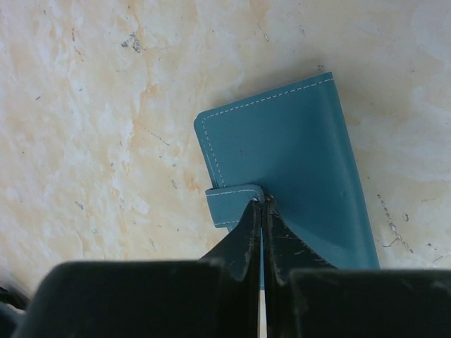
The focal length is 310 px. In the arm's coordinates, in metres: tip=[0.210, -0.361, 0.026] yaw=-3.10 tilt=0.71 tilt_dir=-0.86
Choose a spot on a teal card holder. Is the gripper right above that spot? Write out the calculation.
Teal card holder: at (285, 155)
Spot straight below the gripper: (280, 194)
Offset right in the image ~ 0.008 m
Offset up in the image ~ 0.027 m
Image right, in the arm's axes = (cos(yaw), sin(yaw)) = (cos(-3.10), sin(-3.10)) = (-0.999, -0.042)
Image up, in the arm's axes = (-sin(yaw), cos(yaw)) = (0.042, -0.999)
Move = offset right * image right + offset up * image up = 0.008 * (-0.999, -0.042) + 0.027 * (0.042, -0.999) = (-0.007, -0.027) m
New position = tip + move = (0.210, -0.361) + (-0.007, -0.027) = (0.203, -0.388) m
Length of the move = sqrt((-0.007)**2 + (-0.027)**2) = 0.028 m
Lined up (within 0.02 m)? 0.028 >= 0.02, so no
